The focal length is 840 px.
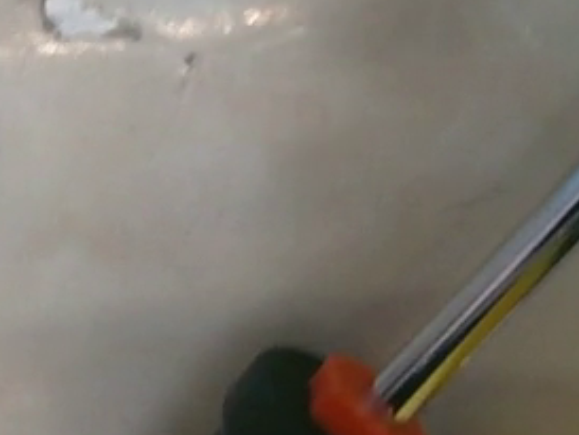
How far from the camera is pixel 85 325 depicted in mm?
101

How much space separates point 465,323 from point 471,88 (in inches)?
1.01

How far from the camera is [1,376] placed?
0.105 metres

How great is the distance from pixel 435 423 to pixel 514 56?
4.2 cm

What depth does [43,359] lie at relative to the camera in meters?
0.103

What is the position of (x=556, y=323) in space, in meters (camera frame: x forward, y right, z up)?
(0.092, 0.028, -0.011)

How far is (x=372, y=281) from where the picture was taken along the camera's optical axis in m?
0.094

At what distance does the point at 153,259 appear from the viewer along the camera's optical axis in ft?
0.319

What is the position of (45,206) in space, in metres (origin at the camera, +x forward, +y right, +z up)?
(0.098, -0.029, 0.001)

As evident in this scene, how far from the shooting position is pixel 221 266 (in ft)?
0.316

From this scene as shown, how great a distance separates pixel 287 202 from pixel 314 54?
1.7 cm

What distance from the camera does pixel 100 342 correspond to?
101mm

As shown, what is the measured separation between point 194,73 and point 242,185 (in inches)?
0.54

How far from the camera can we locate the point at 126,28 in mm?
91

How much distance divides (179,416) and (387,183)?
38 millimetres

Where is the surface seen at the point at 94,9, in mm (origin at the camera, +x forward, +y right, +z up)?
(91, -22, 23)

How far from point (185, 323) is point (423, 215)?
1.20 inches

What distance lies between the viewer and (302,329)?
0.097 metres
